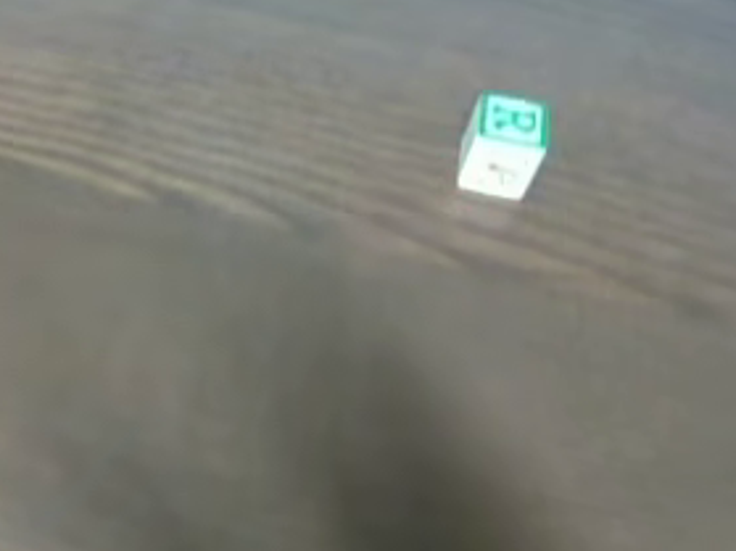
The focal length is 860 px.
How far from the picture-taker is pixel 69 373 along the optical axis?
1.006 ft

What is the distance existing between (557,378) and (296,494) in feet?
0.381

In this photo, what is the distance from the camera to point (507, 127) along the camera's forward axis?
389mm

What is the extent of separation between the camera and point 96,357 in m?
0.313

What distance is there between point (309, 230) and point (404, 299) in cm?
5.1

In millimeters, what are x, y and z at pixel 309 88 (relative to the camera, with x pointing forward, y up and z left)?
(429, 90, 30)

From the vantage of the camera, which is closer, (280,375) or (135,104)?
(280,375)

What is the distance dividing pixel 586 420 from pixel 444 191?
121 mm

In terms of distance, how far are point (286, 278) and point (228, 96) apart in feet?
0.367

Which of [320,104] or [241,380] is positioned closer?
[241,380]

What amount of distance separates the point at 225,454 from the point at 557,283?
0.162 metres

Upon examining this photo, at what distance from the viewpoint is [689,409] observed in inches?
13.94

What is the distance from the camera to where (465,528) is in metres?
0.303

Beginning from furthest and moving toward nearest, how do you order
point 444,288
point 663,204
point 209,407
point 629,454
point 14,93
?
point 663,204, point 14,93, point 444,288, point 629,454, point 209,407

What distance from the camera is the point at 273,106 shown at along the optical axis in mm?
416

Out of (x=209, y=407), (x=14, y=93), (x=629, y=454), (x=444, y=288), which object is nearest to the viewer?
(x=209, y=407)

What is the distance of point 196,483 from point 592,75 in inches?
11.86

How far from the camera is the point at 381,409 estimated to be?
1.068 feet

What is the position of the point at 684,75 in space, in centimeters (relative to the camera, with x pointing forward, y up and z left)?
(48.6, 10.0, -15.6)

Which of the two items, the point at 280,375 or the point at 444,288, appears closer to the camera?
the point at 280,375

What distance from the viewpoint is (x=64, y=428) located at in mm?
293

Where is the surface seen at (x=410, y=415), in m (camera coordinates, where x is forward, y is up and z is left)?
(0.327, -0.053, -0.015)

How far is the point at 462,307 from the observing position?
0.364 meters
